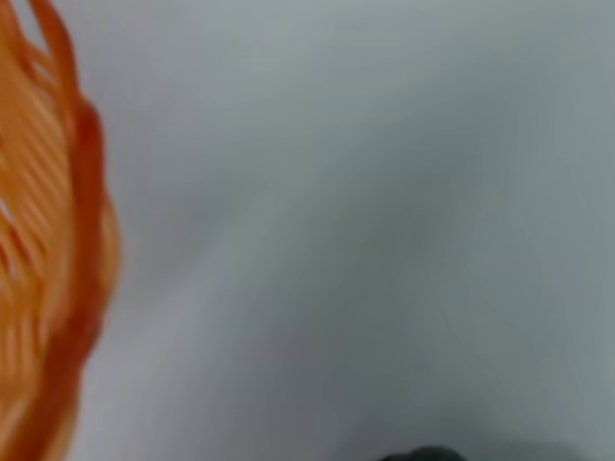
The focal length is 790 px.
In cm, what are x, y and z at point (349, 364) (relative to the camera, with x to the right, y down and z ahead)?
(1.2, 3.9, 22.9)

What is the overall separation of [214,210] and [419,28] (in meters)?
0.083

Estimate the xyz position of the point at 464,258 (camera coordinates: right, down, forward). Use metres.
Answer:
(0.046, 0.008, 0.233)

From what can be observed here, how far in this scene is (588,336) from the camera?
228 mm

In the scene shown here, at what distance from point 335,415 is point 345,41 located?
0.369 ft

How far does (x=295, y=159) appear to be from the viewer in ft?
0.786

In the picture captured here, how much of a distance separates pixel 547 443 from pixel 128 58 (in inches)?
6.62

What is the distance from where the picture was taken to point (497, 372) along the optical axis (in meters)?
0.227

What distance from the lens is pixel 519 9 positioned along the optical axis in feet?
0.798

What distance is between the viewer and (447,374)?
228 millimetres

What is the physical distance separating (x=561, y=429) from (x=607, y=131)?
0.286 ft

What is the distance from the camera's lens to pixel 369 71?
0.243 metres

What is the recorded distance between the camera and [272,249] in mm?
235

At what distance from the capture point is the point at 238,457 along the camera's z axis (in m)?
0.226

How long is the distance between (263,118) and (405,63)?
0.046 metres

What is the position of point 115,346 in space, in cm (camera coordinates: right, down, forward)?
(-5.6, 3.4, 23.2)

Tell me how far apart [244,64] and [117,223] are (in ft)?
0.204

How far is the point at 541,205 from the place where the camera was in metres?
0.234
